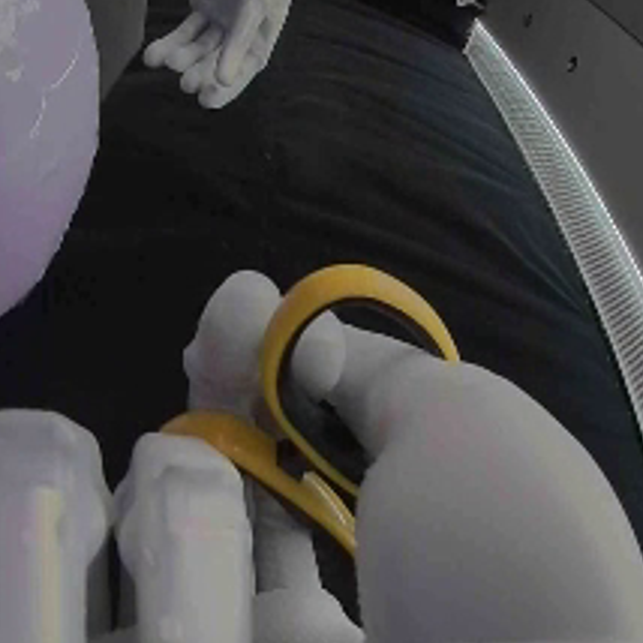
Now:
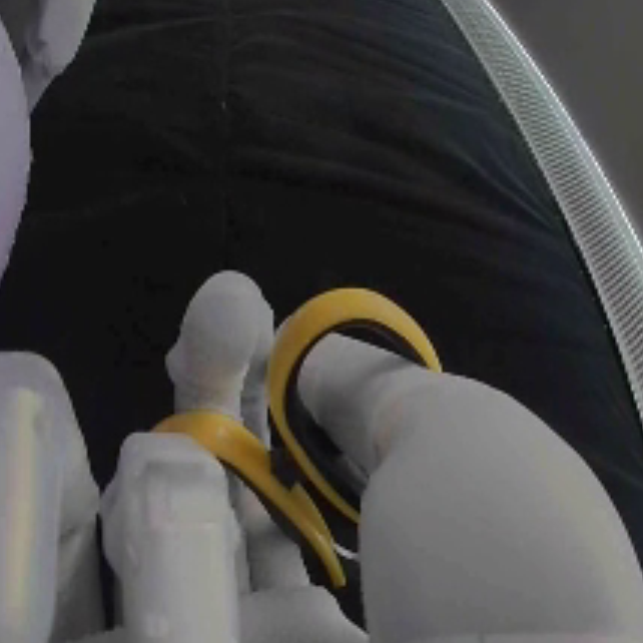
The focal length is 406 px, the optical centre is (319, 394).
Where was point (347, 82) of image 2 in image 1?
[388, 151]
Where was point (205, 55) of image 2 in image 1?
[254, 107]
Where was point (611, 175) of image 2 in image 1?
[641, 263]
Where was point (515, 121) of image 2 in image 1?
[548, 205]
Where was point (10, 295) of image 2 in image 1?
[43, 306]
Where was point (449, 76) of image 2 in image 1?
[486, 155]
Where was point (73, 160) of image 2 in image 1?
[119, 187]
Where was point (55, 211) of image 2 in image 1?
[97, 232]
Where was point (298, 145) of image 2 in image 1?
[339, 206]
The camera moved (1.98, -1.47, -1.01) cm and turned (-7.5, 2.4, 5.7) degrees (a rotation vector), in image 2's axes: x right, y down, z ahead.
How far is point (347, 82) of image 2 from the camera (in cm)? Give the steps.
In image 1: (388, 151)
Lens distortion: too large to triangulate
Estimated depth: about 123.9 cm
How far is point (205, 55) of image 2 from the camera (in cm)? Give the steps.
In image 1: (254, 107)
Lens distortion: too large to triangulate
Estimated depth: about 106.2 cm
